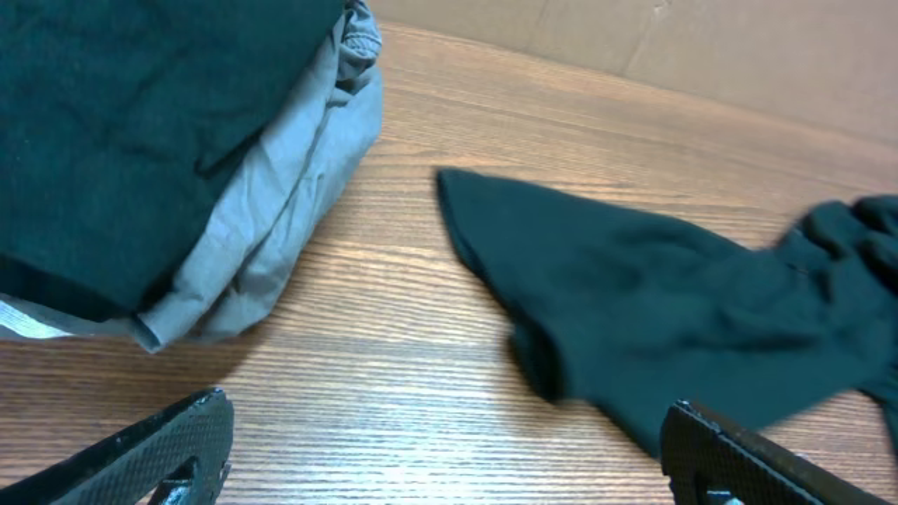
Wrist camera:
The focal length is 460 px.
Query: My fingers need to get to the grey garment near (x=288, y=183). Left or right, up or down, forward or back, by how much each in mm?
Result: left: 67, up: 15 and forward: 114
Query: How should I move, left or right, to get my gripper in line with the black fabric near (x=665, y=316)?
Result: right
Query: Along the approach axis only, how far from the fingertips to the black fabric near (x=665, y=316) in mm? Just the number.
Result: 197
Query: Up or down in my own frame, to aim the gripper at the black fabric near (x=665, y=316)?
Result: down
